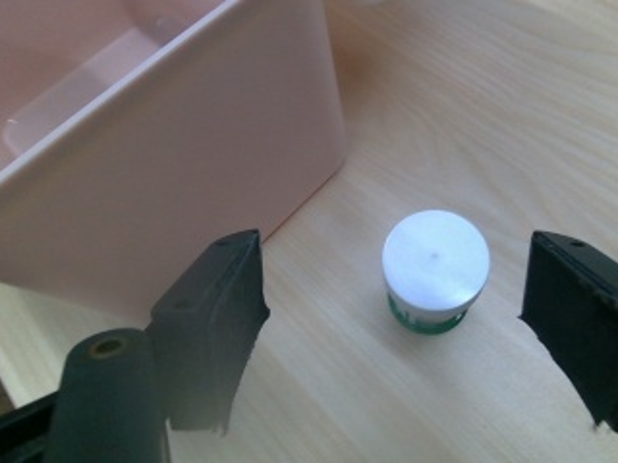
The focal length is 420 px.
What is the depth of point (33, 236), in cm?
11.6
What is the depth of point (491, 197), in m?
0.222
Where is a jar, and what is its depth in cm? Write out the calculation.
Position in the image: (435, 263)
Opposite edges: (383, 271), (487, 271)
Size in pixels = 487 − 383 = 104 px
Actual size ≈ 3.8 cm
Distance = focal length × actual size / size in pixels = 420 × 3.8 / 104 = 15.3 cm
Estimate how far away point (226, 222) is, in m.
0.184
